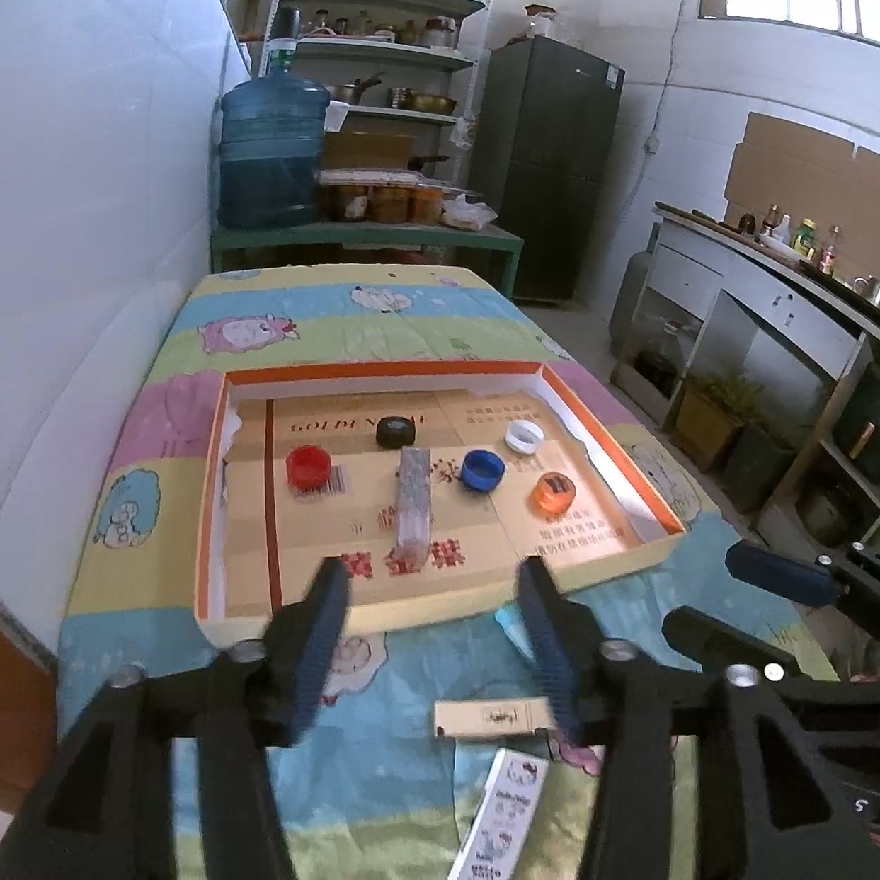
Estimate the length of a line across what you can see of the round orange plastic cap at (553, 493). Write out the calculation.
True span ≈ 3.6 cm
Opposite edges: (539, 517), (566, 475)
Apparent span = √((566 - 539)² + (517 - 475)²) = 50 px
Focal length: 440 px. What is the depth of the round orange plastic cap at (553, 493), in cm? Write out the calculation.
Distance from the camera = focal length × true span / apparent span = 440 × 3.6 / 50 = 31.7 cm
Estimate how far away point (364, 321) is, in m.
0.51
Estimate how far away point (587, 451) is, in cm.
35.8
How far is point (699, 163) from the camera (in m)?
1.41
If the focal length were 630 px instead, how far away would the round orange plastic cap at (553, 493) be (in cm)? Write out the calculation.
Distance from the camera = focal length × true span / apparent span = 630 × 3.6 / 50 = 45.4 cm
